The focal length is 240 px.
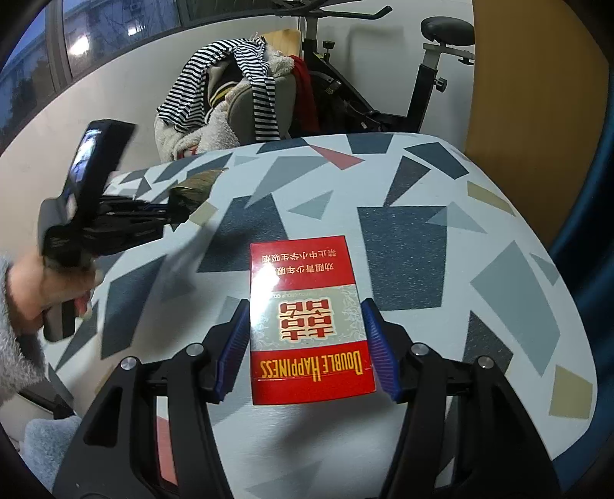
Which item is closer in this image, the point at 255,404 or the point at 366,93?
the point at 255,404

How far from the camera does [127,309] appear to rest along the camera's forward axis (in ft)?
0.73

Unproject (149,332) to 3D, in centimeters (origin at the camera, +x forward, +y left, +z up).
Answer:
(19.9, 16.8, -9.2)

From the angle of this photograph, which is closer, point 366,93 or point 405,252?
point 405,252

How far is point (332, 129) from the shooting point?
3.203ft

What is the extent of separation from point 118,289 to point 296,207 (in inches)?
10.89

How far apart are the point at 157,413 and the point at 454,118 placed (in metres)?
1.25

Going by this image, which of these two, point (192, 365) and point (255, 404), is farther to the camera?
point (255, 404)

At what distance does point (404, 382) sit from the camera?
0.06 m

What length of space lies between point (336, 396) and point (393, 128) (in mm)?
904

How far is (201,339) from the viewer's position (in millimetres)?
191

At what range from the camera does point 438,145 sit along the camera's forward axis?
403 millimetres

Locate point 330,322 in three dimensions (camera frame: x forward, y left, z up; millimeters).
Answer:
(109, -11, -37)

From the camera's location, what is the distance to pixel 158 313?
0.22 m

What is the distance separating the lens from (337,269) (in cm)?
12.7

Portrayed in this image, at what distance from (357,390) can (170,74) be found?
1.32 meters

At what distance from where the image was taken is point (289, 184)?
346mm

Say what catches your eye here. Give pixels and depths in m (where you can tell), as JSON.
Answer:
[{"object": "exercise bike", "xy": [423, 93], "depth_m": 0.626}, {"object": "wooden panel", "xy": [537, 96]}, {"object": "red Double Happiness cigarette box", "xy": [307, 323], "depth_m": 0.110}]
